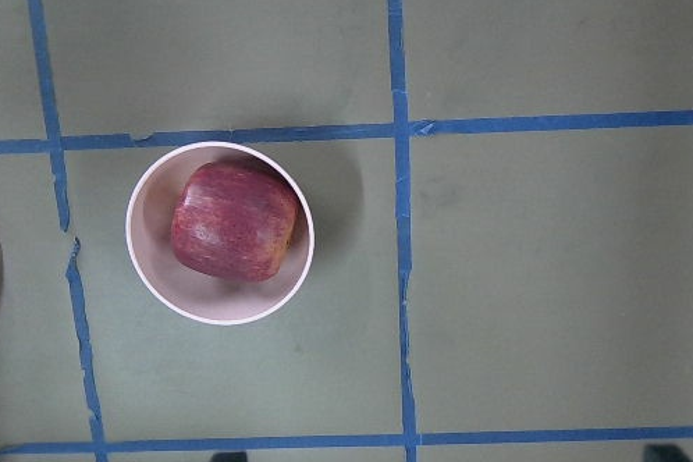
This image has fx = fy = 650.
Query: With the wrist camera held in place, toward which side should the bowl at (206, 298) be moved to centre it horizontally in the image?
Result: right
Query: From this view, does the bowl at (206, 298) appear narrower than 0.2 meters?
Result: yes
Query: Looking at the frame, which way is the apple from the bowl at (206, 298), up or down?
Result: up
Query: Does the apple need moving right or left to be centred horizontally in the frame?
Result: right
